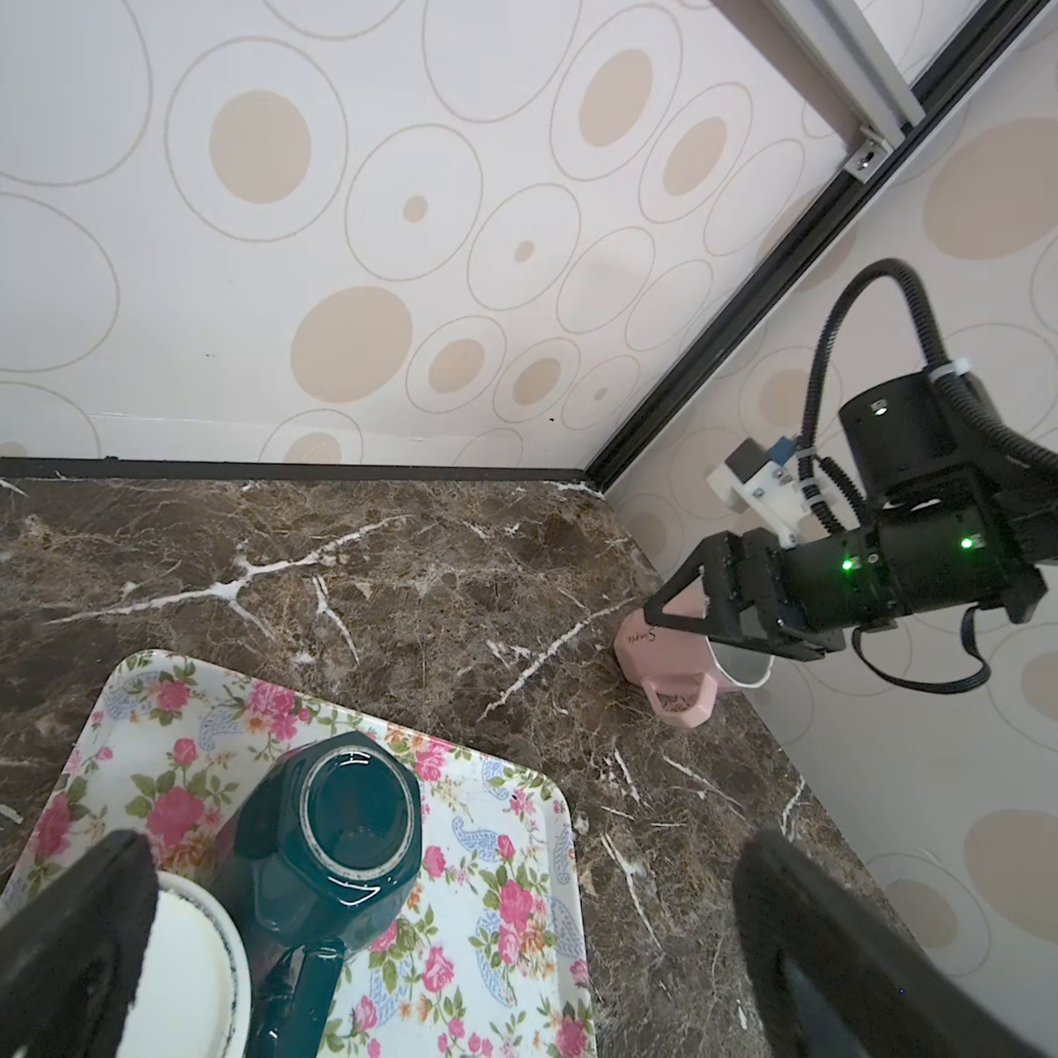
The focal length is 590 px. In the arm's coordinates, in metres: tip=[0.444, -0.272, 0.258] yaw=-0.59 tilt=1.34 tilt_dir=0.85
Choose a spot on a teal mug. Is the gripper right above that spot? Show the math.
Teal mug: pixel (318, 846)
Spot straight below the gripper: below the picture
Offset right in the picture ≈ 0.018 m
Offset up in the picture ≈ 0.052 m
Picture right, in the arm's axes = (cos(yaw), sin(yaw)) = (cos(-0.59), sin(-0.59)) = (0.831, -0.556)
Picture up, in the arm's axes = (-sin(yaw), cos(yaw)) = (0.556, 0.831)
Move = offset right × picture right + offset up × picture up = 0.018 × (0.831, -0.556) + 0.052 × (0.556, 0.831) = (0.044, 0.033) m
Target = tip + move = (0.444, -0.272) + (0.044, 0.033) = (0.488, -0.239) m
Length of the move = √(0.044² + 0.033²) = 0.055 m
Lined up (within 0.02 m)? 0.055 ≥ 0.02, so no
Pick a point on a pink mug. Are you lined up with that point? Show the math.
Pink mug: pixel (682, 666)
Spot straight below the gripper: below the picture
Offset right in the picture ≈ 0.319 m
Offset up in the picture ≈ 0.255 m
Picture right, in the arm's axes = (cos(yaw), sin(yaw)) = (cos(-0.59), sin(-0.59)) = (0.831, -0.556)
Picture up, in the arm's axes = (-sin(yaw), cos(yaw)) = (0.556, 0.831)
Move = offset right × picture right + offset up × picture up = 0.319 × (0.831, -0.556) + 0.255 × (0.556, 0.831) = (0.407, 0.035) m
Target = tip + move = (0.444, -0.272) + (0.407, 0.035) = (0.851, -0.237) m
Length of the move = √(0.407² + 0.035²) = 0.409 m
Lined up (within 0.02 m)? 0.409 ≥ 0.02, so no
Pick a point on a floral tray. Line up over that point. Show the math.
Floral tray: pixel (471, 979)
Spot straight below the gripper: below the picture
Offset right in the picture ≈ 0.147 m
Offset up in the picture ≈ 0.052 m
Picture right, in the arm's axes = (cos(yaw), sin(yaw)) = (cos(-0.59), sin(-0.59)) = (0.831, -0.556)
Picture up, in the arm's axes = (-sin(yaw), cos(yaw)) = (0.556, 0.831)
Move = offset right × picture right + offset up × picture up = 0.147 × (0.831, -0.556) + 0.052 × (0.556, 0.831) = (0.151, -0.039) m
Target = tip + move = (0.444, -0.272) + (0.151, -0.039) = (0.595, -0.311) m
Length of the move = √(0.151² + (-0.039)²) = 0.156 m
Lined up already (within 0.02 m)? 0.156 ≥ 0.02, so no
